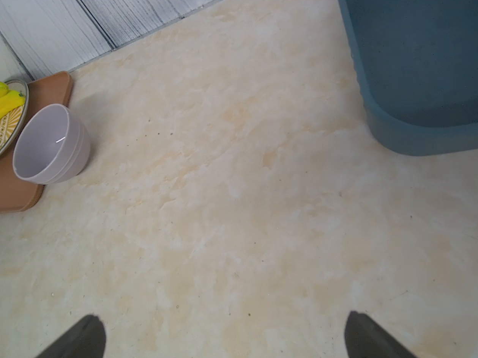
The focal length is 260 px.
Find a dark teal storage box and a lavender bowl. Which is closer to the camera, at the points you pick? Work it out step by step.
Dark teal storage box: at (457, 30), depth ≈ 24.8 cm
Lavender bowl: at (48, 143), depth ≈ 41.5 cm
Compare the depths: 24.8 < 41.5
Closer: dark teal storage box
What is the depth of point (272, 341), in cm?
22.6
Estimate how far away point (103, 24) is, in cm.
46.5
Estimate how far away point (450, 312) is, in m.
0.188
